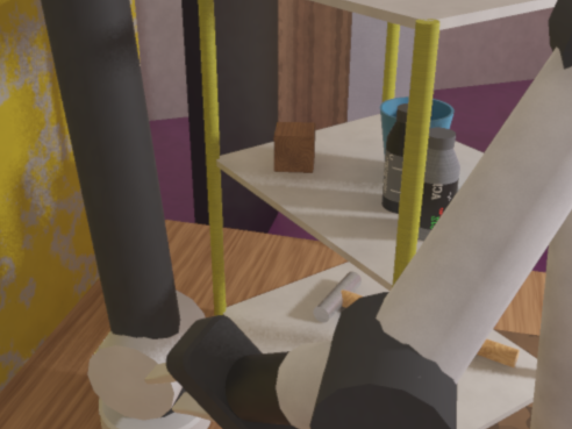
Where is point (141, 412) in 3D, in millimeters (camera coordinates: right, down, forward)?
(-168, 228, 797)

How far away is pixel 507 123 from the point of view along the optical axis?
1.288 feet

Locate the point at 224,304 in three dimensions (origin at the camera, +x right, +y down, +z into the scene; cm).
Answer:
(-9.3, 13.5, 104.7)

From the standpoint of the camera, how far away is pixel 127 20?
0.631 metres

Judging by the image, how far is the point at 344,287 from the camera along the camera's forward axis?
1.071 meters

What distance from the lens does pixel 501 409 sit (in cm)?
89.2

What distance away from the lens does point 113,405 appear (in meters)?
0.803

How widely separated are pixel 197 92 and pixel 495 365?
1039 mm

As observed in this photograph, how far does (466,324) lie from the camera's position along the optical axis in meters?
0.358

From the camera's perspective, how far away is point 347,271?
45.49 inches

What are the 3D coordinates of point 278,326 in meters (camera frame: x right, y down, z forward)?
(-0.012, 0.164, 1.027)

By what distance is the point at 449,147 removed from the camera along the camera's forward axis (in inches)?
27.69

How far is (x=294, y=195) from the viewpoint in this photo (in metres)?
0.836
